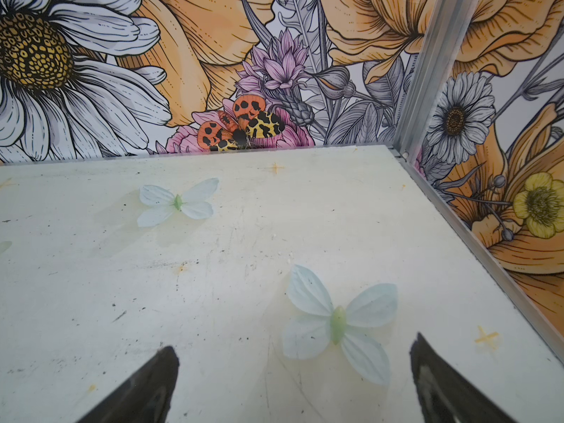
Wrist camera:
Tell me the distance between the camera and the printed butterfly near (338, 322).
20.0 cm
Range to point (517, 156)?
26.0 cm
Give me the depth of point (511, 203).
26.9 cm
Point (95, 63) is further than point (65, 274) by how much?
10.3 cm
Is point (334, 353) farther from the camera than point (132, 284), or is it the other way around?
Point (132, 284)
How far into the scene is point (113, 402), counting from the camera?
6.8 cm
